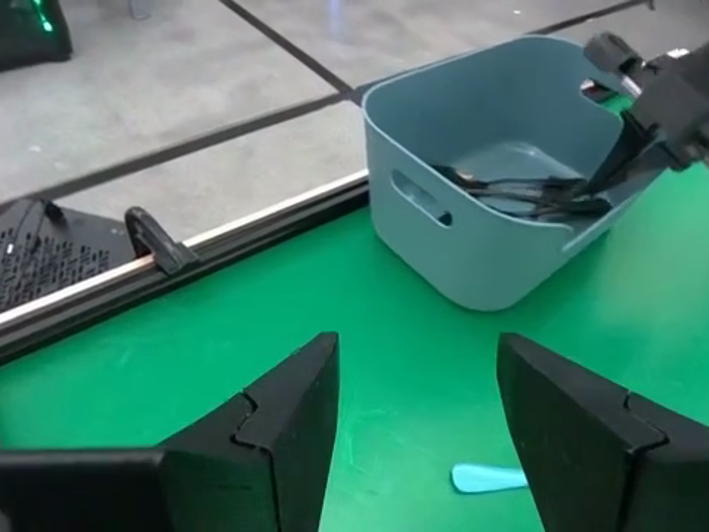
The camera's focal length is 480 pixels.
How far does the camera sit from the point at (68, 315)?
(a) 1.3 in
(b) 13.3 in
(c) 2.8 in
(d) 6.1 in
b
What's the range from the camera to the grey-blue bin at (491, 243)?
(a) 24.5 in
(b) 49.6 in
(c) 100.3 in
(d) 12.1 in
d
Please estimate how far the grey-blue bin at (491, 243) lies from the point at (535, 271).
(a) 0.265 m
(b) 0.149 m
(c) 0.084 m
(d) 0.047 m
d
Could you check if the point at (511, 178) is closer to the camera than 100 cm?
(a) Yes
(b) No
a
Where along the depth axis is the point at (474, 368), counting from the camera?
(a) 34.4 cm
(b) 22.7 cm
a
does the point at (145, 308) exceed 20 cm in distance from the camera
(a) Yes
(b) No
a
